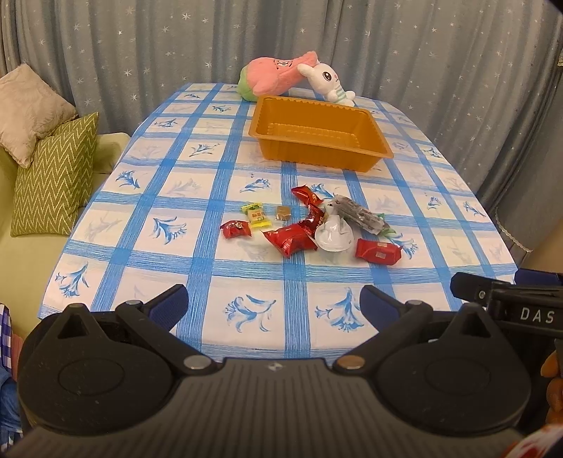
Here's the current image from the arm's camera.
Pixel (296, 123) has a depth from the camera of 60.2 cm.
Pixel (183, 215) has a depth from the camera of 37.6 cm.
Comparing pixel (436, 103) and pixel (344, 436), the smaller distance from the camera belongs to pixel (344, 436).
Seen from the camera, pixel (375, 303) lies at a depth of 11.4 cm.
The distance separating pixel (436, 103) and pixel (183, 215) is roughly 108.0 cm.
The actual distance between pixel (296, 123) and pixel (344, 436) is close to 63.2 cm.
